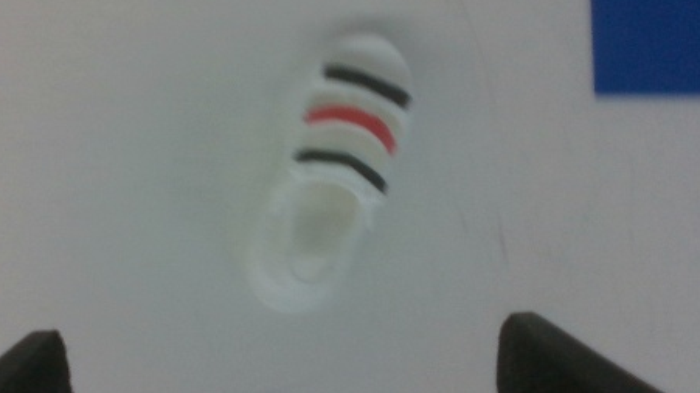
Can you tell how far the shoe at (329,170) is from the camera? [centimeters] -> 30.6 cm.
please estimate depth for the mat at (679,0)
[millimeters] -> 340 mm.
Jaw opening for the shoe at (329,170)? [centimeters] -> 4.8 cm.
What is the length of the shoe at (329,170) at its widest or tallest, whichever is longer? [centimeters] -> 13.3 cm.
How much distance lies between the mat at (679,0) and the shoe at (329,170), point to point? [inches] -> 7.6 in.
